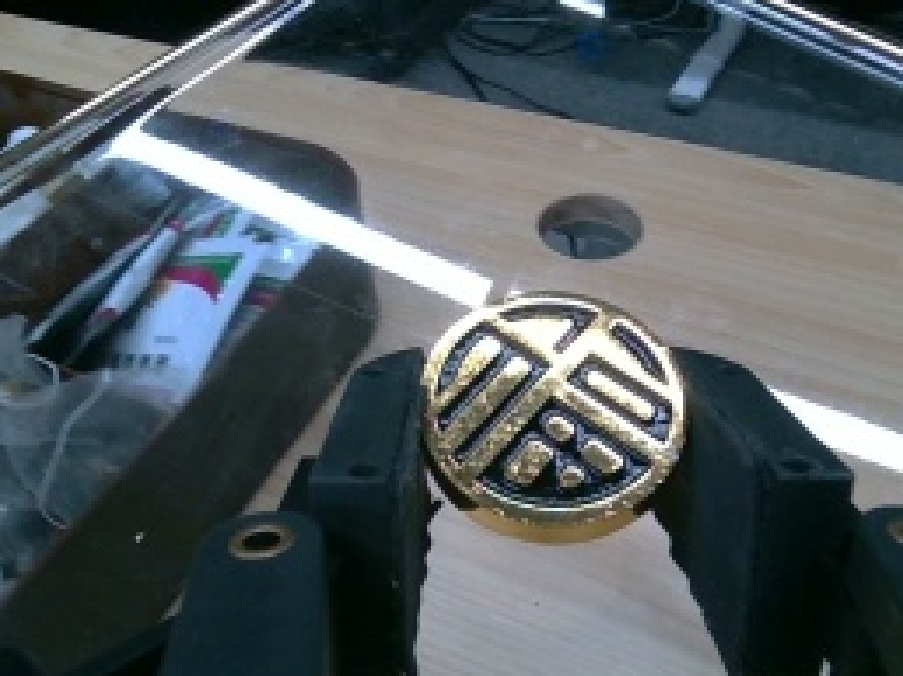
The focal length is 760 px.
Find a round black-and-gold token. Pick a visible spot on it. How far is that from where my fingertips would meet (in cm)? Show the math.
Where the fingertips would meet: at (538, 397), depth ~ 11.2 cm
Round black-and-gold token: at (554, 397), depth ~ 9.2 cm
Ahead = object depth - fingertip depth = 9.2 - 11.2 = -2.0 cm
Right of the fingertips ~ 0.0 cm
Down from the fingertips ~ -0.1 cm
Distance = sqrt(ahead**2 + right**2 + down**2) = sqrt((-2.0)**2 + 0.0**2 + (-0.1)**2) = 2.0 cm
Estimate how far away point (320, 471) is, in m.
0.074
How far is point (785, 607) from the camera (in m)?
0.074
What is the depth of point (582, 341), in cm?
9.5
